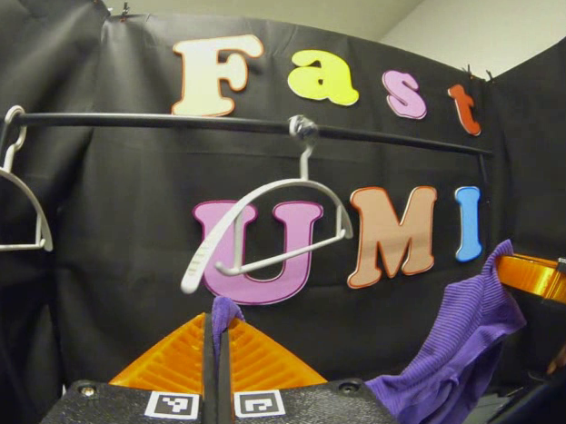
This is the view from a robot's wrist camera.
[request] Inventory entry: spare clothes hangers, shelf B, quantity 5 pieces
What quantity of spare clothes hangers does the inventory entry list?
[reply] 5 pieces
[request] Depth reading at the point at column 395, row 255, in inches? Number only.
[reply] 29.0
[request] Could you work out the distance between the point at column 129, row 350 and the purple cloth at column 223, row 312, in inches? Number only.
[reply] 22.1
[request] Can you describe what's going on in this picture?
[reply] Two grippers with orange fingers are holding a purple ribbed piece of fabric below a dark rail with white hangers on it. Behind them is a black backdrop decorated with colourful letters that read "Fast UMI".
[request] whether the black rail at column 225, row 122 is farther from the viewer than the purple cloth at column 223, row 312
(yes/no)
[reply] yes
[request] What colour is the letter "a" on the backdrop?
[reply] Yellow
